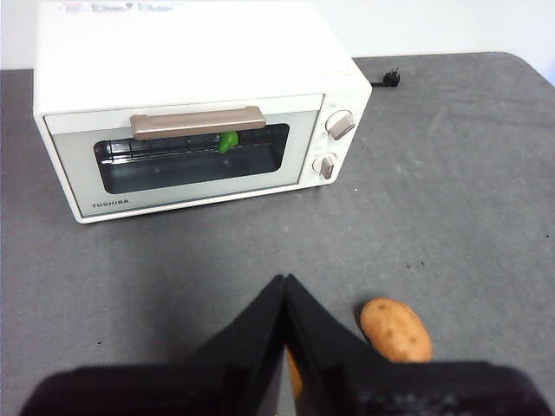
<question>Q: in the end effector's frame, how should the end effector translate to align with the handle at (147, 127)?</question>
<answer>0.13 meters left, then 0.01 meters up</answer>
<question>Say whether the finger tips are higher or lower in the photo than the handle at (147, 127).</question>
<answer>lower</answer>
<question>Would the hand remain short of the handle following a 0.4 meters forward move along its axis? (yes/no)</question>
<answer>no</answer>
